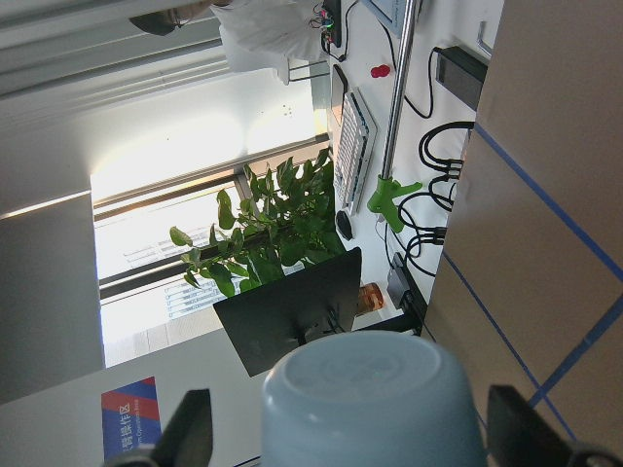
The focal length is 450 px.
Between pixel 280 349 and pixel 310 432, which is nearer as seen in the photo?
pixel 310 432

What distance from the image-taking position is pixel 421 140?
0.634 metres

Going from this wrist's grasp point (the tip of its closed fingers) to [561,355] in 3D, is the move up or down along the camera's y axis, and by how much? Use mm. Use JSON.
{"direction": "down", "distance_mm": 77}

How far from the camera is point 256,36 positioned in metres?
1.337

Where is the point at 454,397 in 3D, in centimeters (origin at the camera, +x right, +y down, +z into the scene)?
(3.7, 4.3, 11.9)

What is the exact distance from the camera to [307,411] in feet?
0.380

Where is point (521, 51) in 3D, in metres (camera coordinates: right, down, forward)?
(0.187, -0.165, 0.407)

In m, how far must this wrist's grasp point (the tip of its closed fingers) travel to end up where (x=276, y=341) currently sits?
0.949

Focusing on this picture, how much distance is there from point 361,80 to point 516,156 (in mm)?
602

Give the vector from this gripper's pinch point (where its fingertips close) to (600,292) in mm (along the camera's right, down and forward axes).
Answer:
(249, -4, 251)

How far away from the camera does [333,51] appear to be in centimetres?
109.7

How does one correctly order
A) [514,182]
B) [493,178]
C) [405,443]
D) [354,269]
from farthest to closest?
[354,269] → [493,178] → [514,182] → [405,443]

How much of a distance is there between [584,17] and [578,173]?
12.5cm

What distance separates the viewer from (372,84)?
94.0cm

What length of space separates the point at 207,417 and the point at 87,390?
9.109 feet

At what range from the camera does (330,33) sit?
103.7 centimetres

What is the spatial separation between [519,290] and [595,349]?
0.357ft

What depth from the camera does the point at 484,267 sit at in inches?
23.44

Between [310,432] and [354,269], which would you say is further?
[354,269]

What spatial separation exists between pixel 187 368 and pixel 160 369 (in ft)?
0.515

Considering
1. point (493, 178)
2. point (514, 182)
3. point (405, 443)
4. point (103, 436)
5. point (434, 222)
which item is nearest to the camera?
point (405, 443)

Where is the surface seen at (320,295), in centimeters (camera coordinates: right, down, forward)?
(1.6, 13.5, 98.8)

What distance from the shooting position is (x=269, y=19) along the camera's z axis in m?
1.298

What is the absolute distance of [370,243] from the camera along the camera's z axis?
1326 mm

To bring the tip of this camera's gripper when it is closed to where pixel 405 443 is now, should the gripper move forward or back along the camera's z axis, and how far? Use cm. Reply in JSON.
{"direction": "back", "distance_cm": 5.0}

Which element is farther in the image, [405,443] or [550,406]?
[550,406]

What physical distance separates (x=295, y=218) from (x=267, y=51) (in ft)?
5.496
